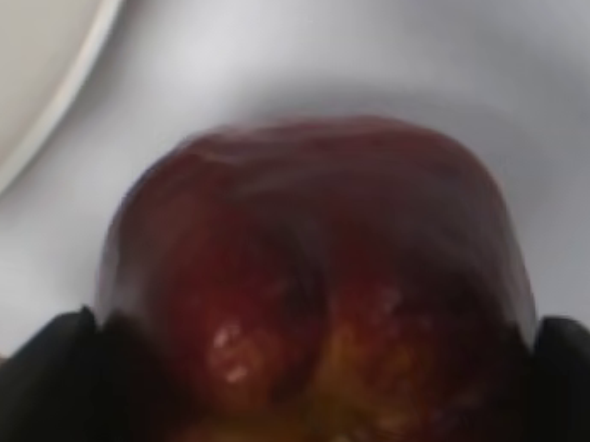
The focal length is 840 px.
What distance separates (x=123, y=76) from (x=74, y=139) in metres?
0.016

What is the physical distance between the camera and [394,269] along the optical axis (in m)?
0.095

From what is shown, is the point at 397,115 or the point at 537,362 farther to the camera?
the point at 397,115

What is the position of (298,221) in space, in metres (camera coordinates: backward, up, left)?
(-0.097, 0.000, 0.000)

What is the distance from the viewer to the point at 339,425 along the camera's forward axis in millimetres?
94

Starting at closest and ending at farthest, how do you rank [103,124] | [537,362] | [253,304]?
[253,304] < [537,362] < [103,124]

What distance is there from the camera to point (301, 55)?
160mm

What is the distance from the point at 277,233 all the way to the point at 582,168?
10.0 cm

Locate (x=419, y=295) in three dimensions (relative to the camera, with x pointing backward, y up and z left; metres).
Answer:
(-0.094, -0.008, -0.014)

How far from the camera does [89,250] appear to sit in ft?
0.555

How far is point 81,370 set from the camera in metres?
0.110

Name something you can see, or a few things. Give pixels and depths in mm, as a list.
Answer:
- apple (320,340): 91 mm

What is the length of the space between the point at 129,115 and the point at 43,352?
0.067 m

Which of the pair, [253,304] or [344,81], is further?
[344,81]

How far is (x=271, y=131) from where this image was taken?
0.119 metres

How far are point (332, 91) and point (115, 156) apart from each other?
0.146ft

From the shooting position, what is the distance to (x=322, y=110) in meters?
0.165

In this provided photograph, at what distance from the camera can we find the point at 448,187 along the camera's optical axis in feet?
0.368
